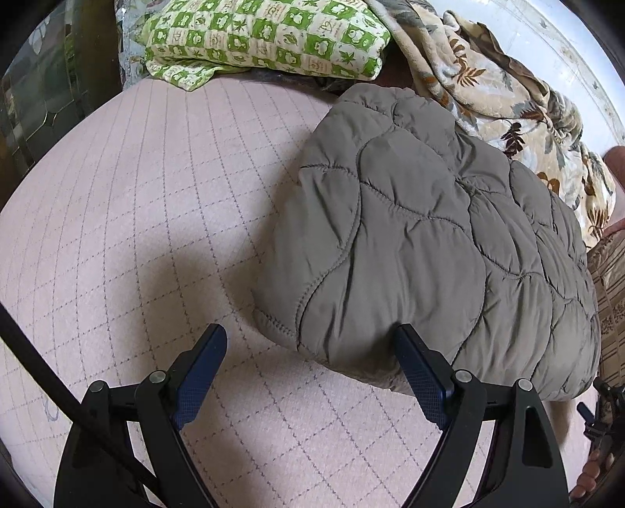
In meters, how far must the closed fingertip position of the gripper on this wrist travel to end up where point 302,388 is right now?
0.058

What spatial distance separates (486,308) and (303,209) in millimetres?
128

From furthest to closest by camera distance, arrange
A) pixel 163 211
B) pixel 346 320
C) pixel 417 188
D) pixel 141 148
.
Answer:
pixel 141 148 → pixel 163 211 → pixel 417 188 → pixel 346 320

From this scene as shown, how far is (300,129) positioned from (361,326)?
305mm

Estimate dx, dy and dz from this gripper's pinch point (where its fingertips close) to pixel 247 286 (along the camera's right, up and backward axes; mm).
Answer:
(-49, 15, -50)

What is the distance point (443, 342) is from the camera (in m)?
0.113

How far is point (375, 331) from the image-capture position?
0.366 ft

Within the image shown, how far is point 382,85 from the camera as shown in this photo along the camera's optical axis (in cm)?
35.3

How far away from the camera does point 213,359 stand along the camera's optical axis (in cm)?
9.6

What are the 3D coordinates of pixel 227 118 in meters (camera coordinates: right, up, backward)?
(-0.124, 0.210, -0.295)

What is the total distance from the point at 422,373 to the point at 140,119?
1.504 ft

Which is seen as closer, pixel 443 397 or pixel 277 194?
pixel 443 397

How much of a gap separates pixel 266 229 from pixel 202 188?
0.085 metres

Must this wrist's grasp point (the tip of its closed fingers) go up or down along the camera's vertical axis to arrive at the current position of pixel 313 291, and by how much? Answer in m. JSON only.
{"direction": "up", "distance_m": 0.020}

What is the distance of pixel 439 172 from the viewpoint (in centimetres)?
14.6

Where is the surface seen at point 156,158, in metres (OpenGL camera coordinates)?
(-0.190, 0.125, -0.231)

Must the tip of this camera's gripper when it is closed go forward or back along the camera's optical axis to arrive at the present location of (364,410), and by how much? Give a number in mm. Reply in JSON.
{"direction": "forward", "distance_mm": 21}

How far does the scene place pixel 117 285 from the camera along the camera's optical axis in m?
0.149

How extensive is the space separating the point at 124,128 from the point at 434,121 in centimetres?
42.6

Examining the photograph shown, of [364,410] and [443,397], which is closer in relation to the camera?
[443,397]

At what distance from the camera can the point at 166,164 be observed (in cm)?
22.8

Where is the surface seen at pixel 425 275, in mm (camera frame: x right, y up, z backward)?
(60, -8, -117)

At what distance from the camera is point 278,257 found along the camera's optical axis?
120mm

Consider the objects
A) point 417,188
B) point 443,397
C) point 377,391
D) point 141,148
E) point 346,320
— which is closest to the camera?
point 443,397

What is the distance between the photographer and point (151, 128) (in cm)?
25.9

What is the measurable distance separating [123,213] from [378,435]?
0.302 metres

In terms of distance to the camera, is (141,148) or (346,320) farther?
(141,148)
